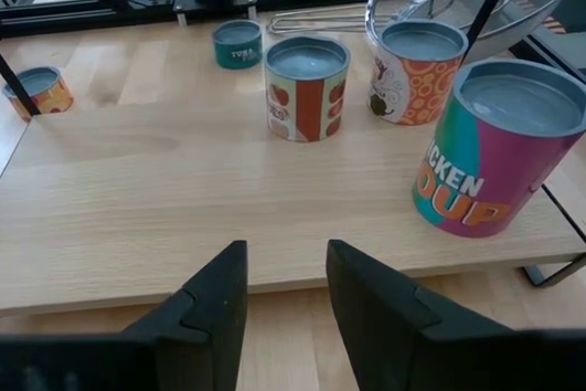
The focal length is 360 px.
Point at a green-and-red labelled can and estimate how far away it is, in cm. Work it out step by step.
Pixel: (307, 62)
Edges: (307, 37), (307, 141)
Apparent span = 141 − 37 = 104 px
Actual span ≈ 8.4 cm
Depth = focal length × actual span / apparent span = 360 × 8.4 / 104 = 29.1 cm
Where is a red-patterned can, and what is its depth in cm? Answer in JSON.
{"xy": [422, 45], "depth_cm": 28.2}
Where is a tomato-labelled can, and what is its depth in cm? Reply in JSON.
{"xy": [42, 81], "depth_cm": 41.0}
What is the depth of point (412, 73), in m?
0.264
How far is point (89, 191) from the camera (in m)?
0.274
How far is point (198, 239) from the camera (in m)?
0.239
